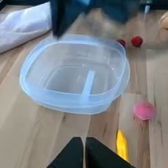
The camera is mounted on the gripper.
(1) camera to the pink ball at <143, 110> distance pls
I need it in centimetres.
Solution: Approx. 34.3 centimetres.
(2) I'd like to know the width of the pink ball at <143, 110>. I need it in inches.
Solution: Approx. 1.3 inches.
